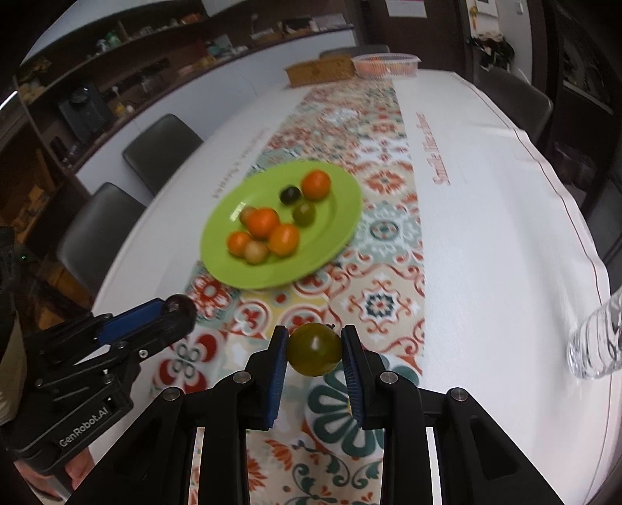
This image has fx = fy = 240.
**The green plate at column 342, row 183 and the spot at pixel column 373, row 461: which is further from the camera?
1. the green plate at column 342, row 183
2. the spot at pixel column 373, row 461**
1

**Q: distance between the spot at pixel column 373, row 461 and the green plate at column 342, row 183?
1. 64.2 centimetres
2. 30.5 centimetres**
2

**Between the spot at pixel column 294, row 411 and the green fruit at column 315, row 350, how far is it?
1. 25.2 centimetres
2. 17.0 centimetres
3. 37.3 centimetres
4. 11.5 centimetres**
4

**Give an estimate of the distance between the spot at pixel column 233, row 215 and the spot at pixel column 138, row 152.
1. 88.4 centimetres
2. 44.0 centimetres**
1

